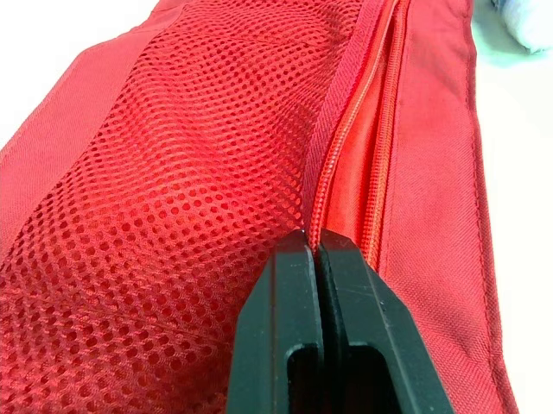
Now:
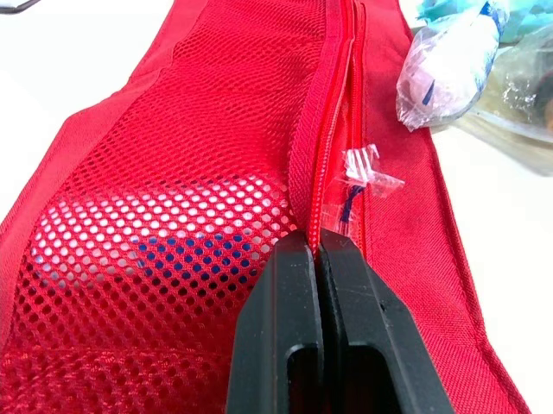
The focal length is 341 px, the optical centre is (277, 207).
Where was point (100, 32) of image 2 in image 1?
out of view
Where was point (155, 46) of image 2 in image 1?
out of view
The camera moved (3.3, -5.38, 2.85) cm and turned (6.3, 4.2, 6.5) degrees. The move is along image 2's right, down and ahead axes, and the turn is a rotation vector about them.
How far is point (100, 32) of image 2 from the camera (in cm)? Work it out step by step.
Same point in image 1: out of view, so can't triangulate
Depth by eye ≈ 25.9 cm
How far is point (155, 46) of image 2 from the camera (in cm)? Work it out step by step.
Same point in image 1: out of view, so can't triangulate
Depth by eye ≈ 20.0 cm
